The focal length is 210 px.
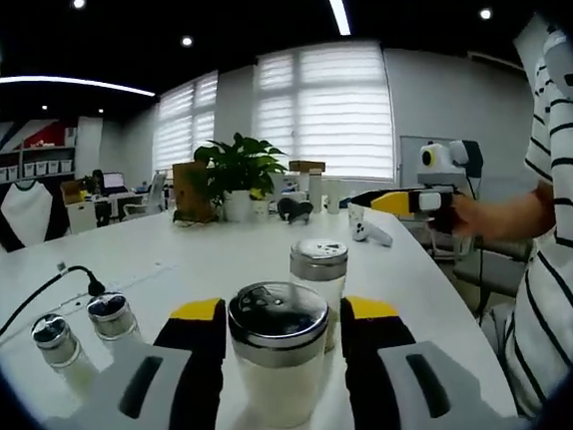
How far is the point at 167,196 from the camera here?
2927 mm

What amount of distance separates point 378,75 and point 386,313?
8.638 feet

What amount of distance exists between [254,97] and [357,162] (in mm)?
1569

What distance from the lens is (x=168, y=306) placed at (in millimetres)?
259

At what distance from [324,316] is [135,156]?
16.620 ft

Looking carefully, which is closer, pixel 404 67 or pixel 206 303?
pixel 206 303

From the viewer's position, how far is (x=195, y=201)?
0.786 meters

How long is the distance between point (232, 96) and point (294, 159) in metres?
1.325

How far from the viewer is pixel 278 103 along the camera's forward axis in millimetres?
2352

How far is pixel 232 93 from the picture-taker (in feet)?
8.273

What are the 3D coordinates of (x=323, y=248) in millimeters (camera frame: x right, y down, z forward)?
(34, 31, 188)

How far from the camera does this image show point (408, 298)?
0.277m

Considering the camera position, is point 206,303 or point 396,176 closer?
point 206,303

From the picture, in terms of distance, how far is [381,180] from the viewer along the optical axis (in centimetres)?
207.6

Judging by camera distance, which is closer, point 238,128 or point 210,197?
point 210,197

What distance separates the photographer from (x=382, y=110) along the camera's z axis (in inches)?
76.44

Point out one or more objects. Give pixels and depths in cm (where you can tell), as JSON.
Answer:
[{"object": "white controller", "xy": [370, 231], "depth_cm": 56.5}, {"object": "potted plant", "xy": [239, 171], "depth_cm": 78.1}, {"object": "white table", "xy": [209, 260], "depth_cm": 44.6}, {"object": "seasoning bottle", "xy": [277, 390]}, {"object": "black cable", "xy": [96, 286]}]

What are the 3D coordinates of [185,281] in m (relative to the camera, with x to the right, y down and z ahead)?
(-0.187, 0.125, 0.342)
